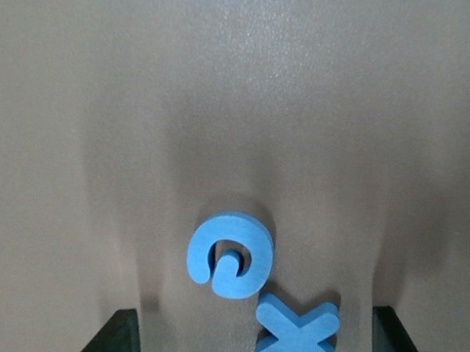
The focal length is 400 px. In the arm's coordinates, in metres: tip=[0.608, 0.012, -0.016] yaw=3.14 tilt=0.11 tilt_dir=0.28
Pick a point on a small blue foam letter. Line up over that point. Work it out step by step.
Small blue foam letter: at (233, 282)
Spot straight below the gripper: (256, 313)
Offset right in the picture: about -0.006 m
Offset up in the picture: about 0.020 m
Picture right, in the arm's axes = (cos(yaw), sin(yaw)) = (cos(3.14), sin(3.14)) = (-1.000, 0.002)
Picture up, in the arm's axes = (-sin(yaw), cos(yaw)) = (-0.002, -1.000)
Move = offset right * picture right + offset up * picture up = -0.006 * (-1.000, 0.002) + 0.020 * (-0.002, -1.000) = (0.006, -0.020) m
New position = tip + move = (0.608, 0.012) + (0.006, -0.020) = (0.614, -0.008) m
Distance to move = sqrt(0.006^2 + (-0.020)^2) = 0.021 m
Already lined up (within 0.02 m)? 0.021 >= 0.02, so no
